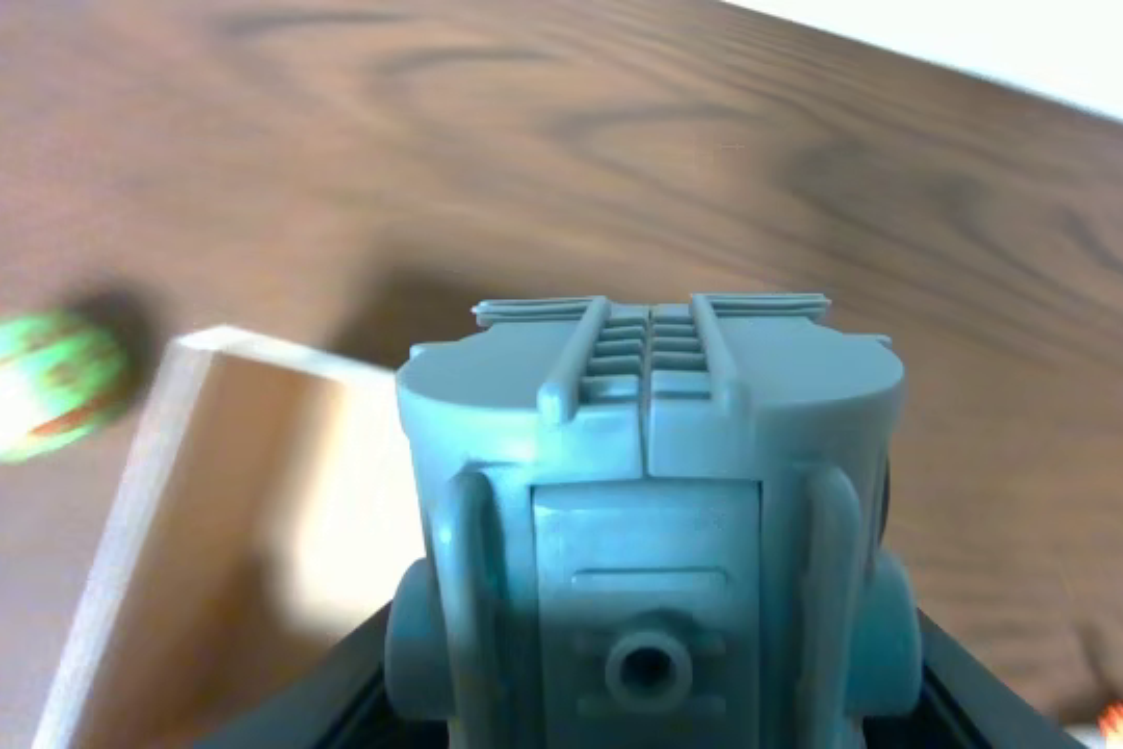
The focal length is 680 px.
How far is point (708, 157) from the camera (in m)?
0.389
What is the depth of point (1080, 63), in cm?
37.0
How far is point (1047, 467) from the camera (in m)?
0.379
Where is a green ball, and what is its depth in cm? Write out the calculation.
Position in the image: (61, 360)
Endpoints: (61, 313), (61, 446)
Span in pixels = 446 - 313 = 133 px
Real span ~ 6.3 cm
Distance = focal length * real span / span in pixels = 680 * 6.3 / 133 = 32.2 cm
